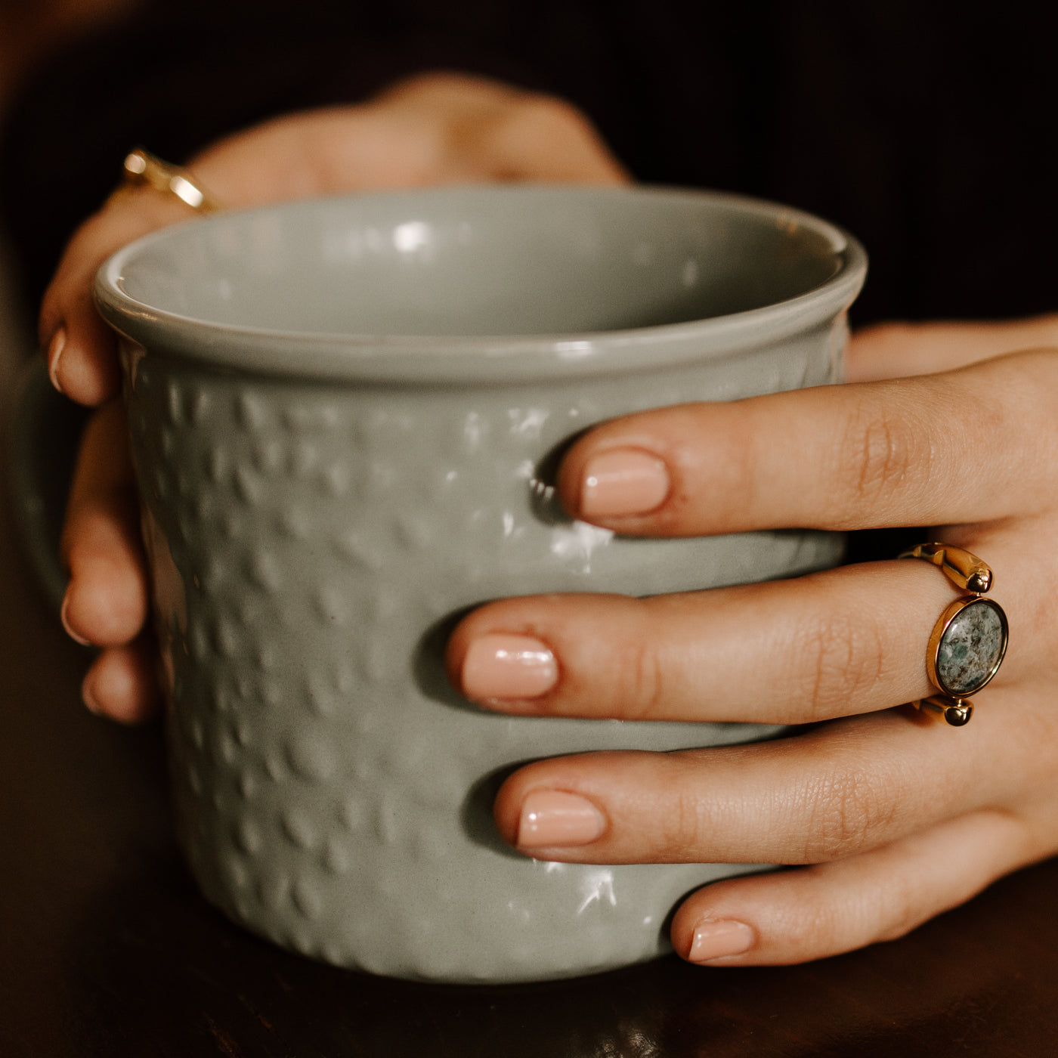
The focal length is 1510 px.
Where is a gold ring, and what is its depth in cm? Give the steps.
Pixel: (962, 635)
Endpoints: (960, 726), (962, 548)
Apparent size = sqrt((962 - 960)^2 + (726 - 548)^2) = 178 px
True size: about 2.5 cm
Distance = focal length * true size / apparent size = 1510 * 2.5 / 178 = 21.2 cm
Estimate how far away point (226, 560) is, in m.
0.191
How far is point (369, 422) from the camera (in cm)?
17.7
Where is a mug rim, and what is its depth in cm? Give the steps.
Pixel: (486, 348)
Endpoints: (116, 327), (861, 285)
Apparent size = sqrt((861 - 116)^2 + (327 - 285)^2) = 746 px
True size: about 8.8 cm
Distance = focal length * true size / apparent size = 1510 * 8.8 / 746 = 17.8 cm
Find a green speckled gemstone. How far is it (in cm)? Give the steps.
Pixel: (971, 648)
Endpoints: (951, 694), (991, 601)
Apparent size = sqrt((991 - 951)^2 + (694 - 601)^2) = 101 px
True size: about 1.4 cm
Distance = focal length * true size / apparent size = 1510 * 1.4 / 101 = 20.9 cm
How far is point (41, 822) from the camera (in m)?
0.252
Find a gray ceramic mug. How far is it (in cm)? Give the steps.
Pixel: (420, 518)
Endpoints: (306, 949), (528, 187)
Apparent size = sqrt((528 - 306)^2 + (949 - 187)^2) = 794 px
True size: about 10.2 cm
Distance = focal length * true size / apparent size = 1510 * 10.2 / 794 = 19.4 cm
